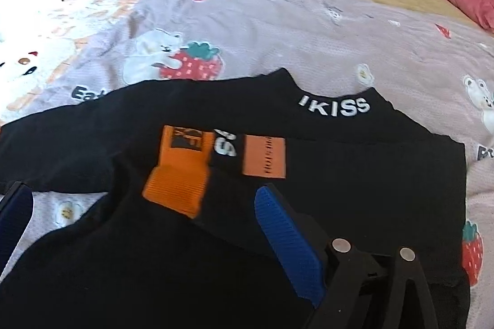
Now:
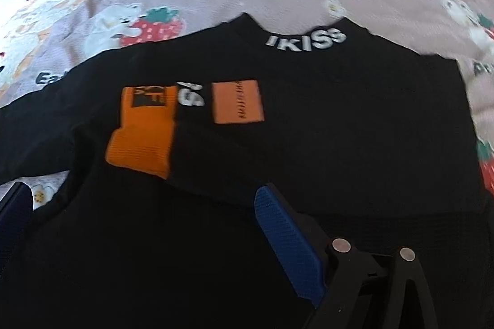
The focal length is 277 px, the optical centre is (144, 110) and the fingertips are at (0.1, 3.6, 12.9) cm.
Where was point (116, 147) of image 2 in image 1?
[153, 185]
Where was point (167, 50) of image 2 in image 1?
[206, 93]
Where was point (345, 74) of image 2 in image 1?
[363, 145]
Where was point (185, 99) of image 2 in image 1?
[220, 148]
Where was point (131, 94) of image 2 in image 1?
[171, 134]
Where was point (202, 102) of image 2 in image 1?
[234, 153]
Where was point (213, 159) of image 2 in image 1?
[237, 207]
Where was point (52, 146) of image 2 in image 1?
[87, 166]
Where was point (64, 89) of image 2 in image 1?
[101, 110]
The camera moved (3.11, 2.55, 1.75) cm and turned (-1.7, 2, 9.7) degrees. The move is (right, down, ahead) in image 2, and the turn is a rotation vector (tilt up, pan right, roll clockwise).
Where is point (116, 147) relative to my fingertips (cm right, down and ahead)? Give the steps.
Match in image 1: (153, 185)
Lens distortion: small
Corrected for the turn = (153, 185) rotated by (1.7, -2, -9.7) degrees = (155, 174)
Disparity in x = 155 − 116 = 39 px
Pixels from centre = 155 − 144 = 11 px
Depth = (focal length × move right − pixels from centre × move ahead) ÷ disparity = (277 × 3.11 − 11 × 1.75) ÷ 39 = (861.47 − 19.25) ÷ 39 = 842.22 ÷ 39 = 21.6 cm
Right of the camera = (x − centre x) × depth ÷ focal length = (116 − 144) × 21.6 ÷ 277 = -2.2 cm
Down from the camera = (y − centre y) × depth ÷ focal length = (147 − 110) × 21.6 ÷ 277 = 2.9 cm
Offset = (right, down, depth) − fingertips = (-2.2, 2.9, 21.6) − (0.1, 3.6, 12.9) = (-2.3, -0.7, 8.7) cm
Between the fingers? no
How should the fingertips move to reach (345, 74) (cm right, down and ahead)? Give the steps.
Match in image 1: (363, 145)
Lens distortion: too large to triangulate
Depth by eye ≈ 20.7 cm
Right of the camera ≈ 18.9 cm
Down from the camera ≈ -3.3 cm
Offset = (right, down, depth) − fingertips = (18.9, -3.3, 20.7) − (0.1, 3.6, 12.9) = (18.8, -6.9, 7.8) cm
Between the fingers? no
